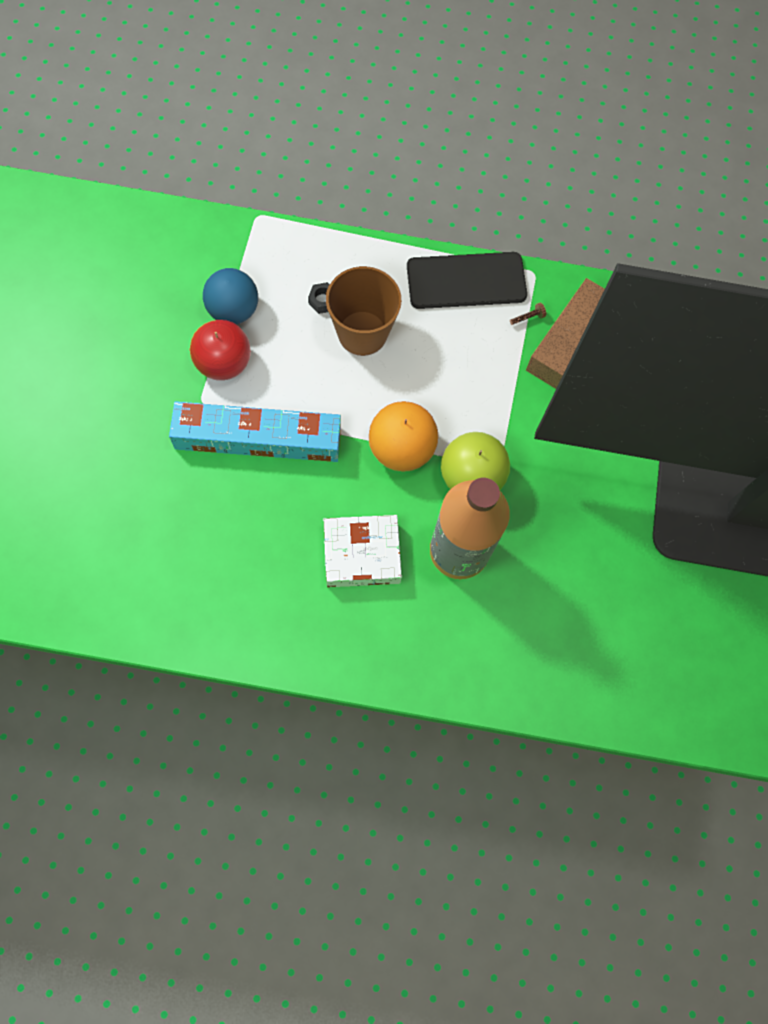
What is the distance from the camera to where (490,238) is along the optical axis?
6.904 ft

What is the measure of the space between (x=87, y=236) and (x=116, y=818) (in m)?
1.021

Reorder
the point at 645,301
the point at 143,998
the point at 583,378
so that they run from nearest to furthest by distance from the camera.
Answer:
the point at 645,301 → the point at 583,378 → the point at 143,998

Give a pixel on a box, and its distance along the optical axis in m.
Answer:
[362, 551], 1.069 m

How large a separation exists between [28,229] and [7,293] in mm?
93

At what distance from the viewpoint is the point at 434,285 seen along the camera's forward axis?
1.200 m

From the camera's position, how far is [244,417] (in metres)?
1.101

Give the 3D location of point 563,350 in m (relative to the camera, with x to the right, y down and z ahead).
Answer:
(0.213, -0.192, 1.145)

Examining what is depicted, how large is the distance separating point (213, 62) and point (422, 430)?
1.550 m

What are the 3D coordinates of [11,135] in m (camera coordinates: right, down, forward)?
(-0.826, -0.835, 2.138)

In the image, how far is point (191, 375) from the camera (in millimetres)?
1159

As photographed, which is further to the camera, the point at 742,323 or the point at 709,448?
the point at 709,448

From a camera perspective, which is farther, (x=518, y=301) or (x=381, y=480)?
(x=518, y=301)

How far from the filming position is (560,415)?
989 mm

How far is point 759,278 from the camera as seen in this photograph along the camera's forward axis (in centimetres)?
210.0

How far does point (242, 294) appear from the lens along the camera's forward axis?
112.8cm

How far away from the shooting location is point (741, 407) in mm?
906

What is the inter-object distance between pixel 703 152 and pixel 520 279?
4.109 feet
